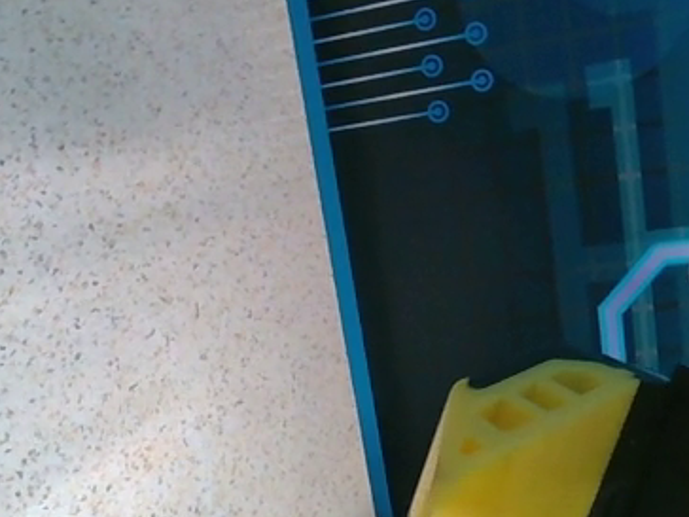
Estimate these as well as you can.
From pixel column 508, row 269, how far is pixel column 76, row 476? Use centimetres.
40.6 centimetres.
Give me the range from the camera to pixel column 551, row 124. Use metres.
0.586 metres.
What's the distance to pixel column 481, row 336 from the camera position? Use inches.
24.9 inches.
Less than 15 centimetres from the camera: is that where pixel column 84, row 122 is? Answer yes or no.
No.
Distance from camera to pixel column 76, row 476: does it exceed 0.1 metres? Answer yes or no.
Yes.
